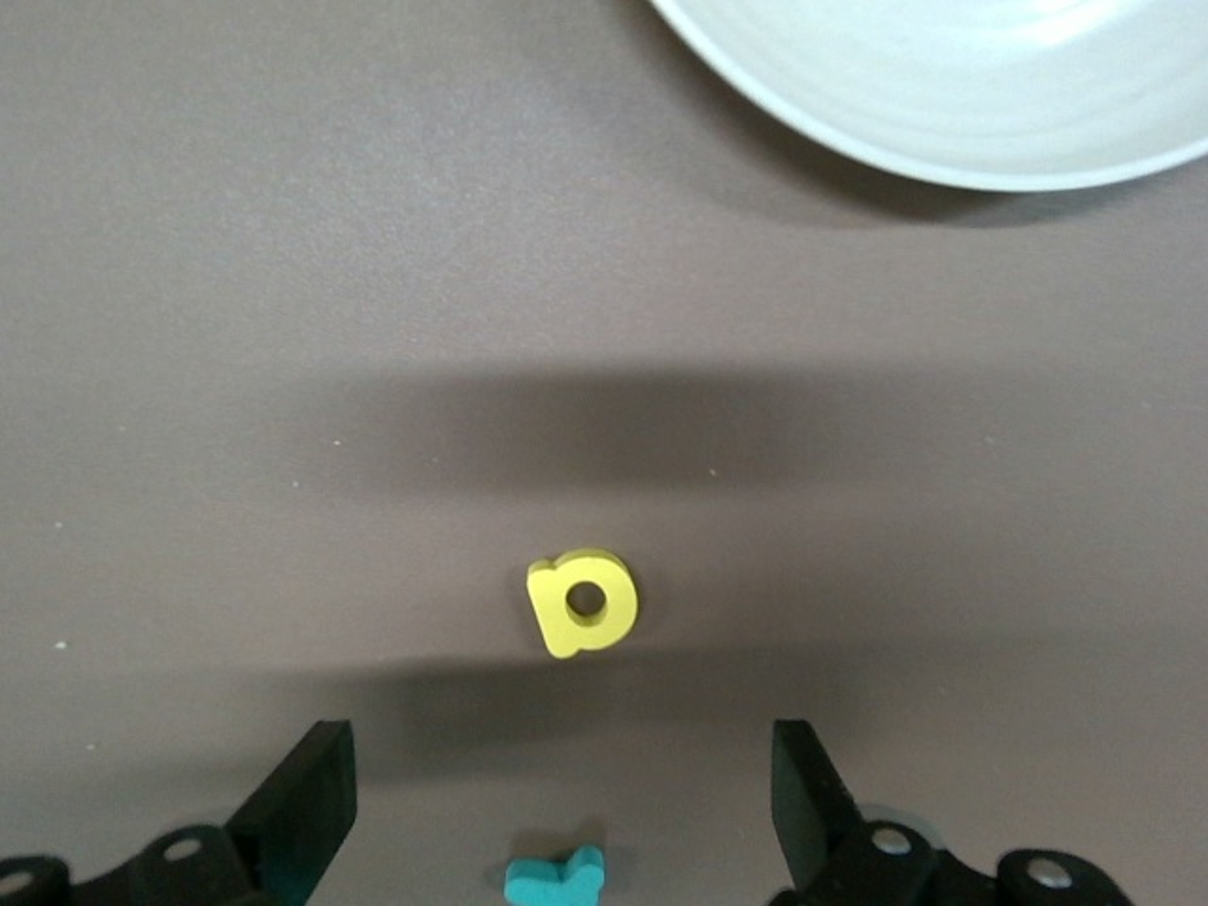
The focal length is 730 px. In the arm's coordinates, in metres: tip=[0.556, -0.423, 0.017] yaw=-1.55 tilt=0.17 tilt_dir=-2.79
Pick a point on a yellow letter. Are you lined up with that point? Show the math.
Yellow letter: at (569, 633)
Going straight down, the gripper lands at: (564, 674)
Offset right in the image ≈ 0.002 m
Offset up in the image ≈ 0.014 m
Image right, in the arm's axes = (cos(yaw), sin(yaw)) = (cos(-1.55), sin(-1.55)) = (0.021, -1.000)
Image up, in the arm's axes = (-sin(yaw), cos(yaw)) = (1.000, 0.021)
Move = offset right × image right + offset up × image up = 0.002 × (0.021, -1.000) + 0.014 × (1.000, 0.021) = (0.014, -0.002) m
New position = tip + move = (0.556, -0.423) + (0.014, -0.002) = (0.570, -0.425) m
Distance to move = √(0.014² + (-0.002)²) = 0.014 m
Lined up (within 0.02 m)? 0.014 < 0.02, so yes
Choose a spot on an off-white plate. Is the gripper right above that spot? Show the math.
Off-white plate: at (1012, 95)
Going straight down, the gripper lands at: (564, 674)
Offset right in the image ≈ 0.104 m
Offset up in the image ≈ 0.138 m
Image right, in the arm's axes = (cos(yaw), sin(yaw)) = (cos(-1.55), sin(-1.55)) = (0.021, -1.000)
Image up, in the arm's axes = (-sin(yaw), cos(yaw)) = (1.000, 0.021)
Move = offset right × image right + offset up × image up = 0.104 × (0.021, -1.000) + 0.138 × (1.000, 0.021) = (0.140, -0.101) m
New position = tip + move = (0.556, -0.423) + (0.140, -0.101) = (0.696, -0.524) m
Distance to move = √(0.140² + (-0.101)²) = 0.173 m
Lined up (within 0.02 m)? 0.173 ≥ 0.02, so no
